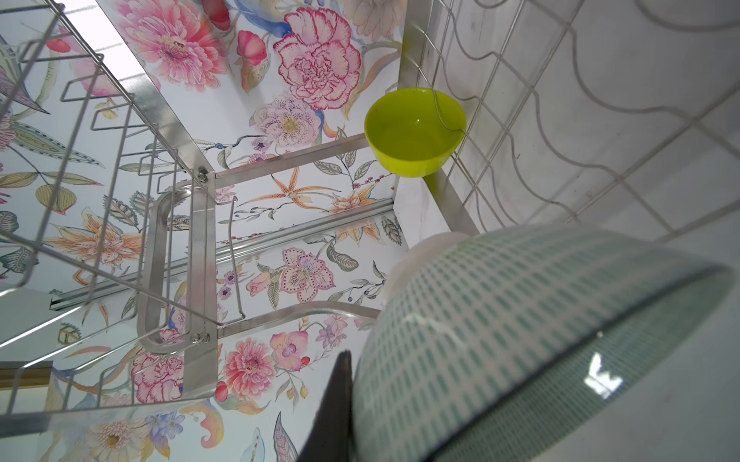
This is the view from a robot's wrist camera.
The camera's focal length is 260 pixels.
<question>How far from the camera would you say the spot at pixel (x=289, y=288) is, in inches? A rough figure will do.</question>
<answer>About 29 in</answer>
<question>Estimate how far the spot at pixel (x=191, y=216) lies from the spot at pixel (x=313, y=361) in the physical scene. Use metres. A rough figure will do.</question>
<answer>About 0.49 m</answer>
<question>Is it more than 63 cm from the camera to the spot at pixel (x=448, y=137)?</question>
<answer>No</answer>
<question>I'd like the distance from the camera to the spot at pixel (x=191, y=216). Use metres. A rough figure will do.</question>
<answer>About 0.31 m</answer>
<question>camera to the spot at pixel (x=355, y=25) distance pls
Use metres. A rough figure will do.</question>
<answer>About 0.38 m</answer>
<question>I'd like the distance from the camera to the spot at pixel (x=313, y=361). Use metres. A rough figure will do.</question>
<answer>About 0.66 m</answer>
